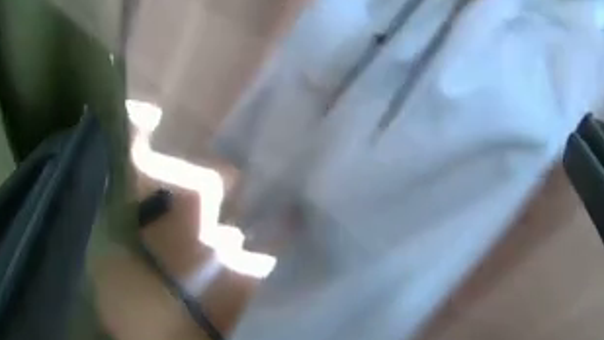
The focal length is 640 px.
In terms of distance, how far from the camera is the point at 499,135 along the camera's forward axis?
296 mm

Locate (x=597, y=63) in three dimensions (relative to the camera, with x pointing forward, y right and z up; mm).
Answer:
(270, 124, 45)

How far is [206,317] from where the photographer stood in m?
1.144

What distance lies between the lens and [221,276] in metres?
1.188

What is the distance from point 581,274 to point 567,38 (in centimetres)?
58.8

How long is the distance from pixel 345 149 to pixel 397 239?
4.97 inches

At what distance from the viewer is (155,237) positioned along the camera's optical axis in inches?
47.30

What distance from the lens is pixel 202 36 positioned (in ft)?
3.403

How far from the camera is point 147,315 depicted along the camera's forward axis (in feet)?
3.675

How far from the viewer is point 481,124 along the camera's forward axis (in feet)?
0.999

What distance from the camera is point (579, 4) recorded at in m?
0.282

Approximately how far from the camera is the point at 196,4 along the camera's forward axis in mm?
990

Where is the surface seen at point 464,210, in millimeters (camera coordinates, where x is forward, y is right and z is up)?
(326, 83, -21)

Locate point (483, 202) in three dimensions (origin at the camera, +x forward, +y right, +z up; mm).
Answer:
(312, 89, -16)
